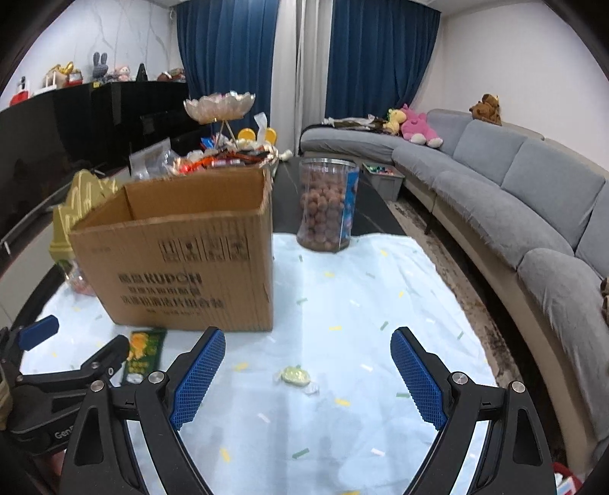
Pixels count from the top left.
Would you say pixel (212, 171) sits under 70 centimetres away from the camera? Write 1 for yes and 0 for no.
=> 1
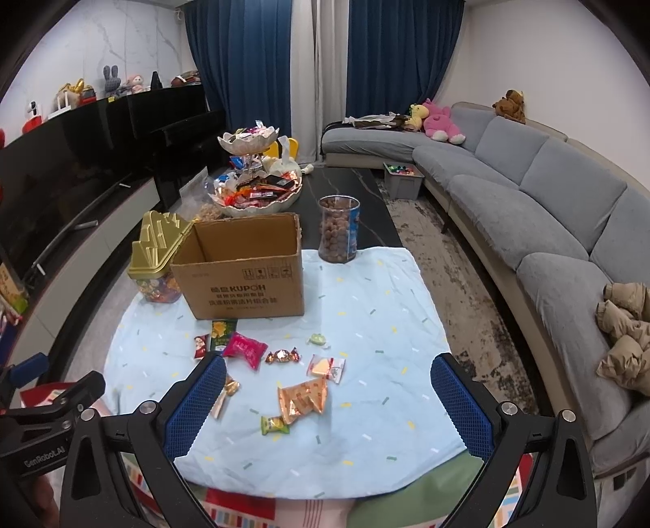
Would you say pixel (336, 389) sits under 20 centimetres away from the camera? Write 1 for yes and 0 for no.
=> 0
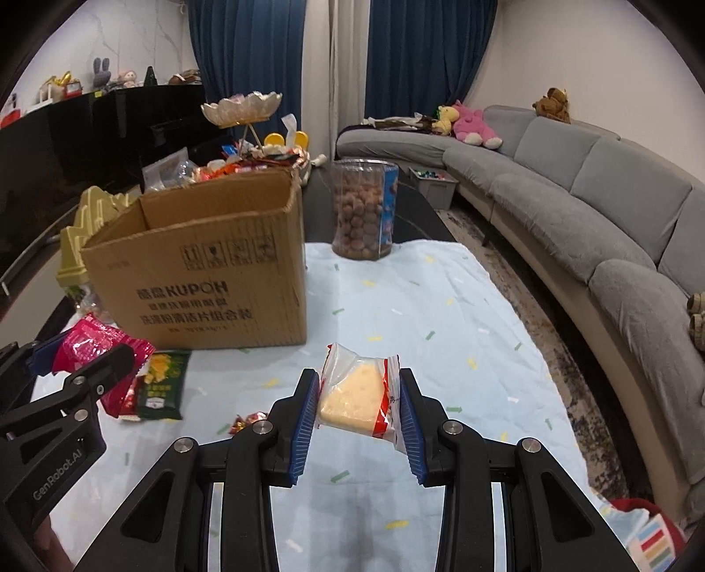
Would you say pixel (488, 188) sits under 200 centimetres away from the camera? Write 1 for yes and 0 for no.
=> 1
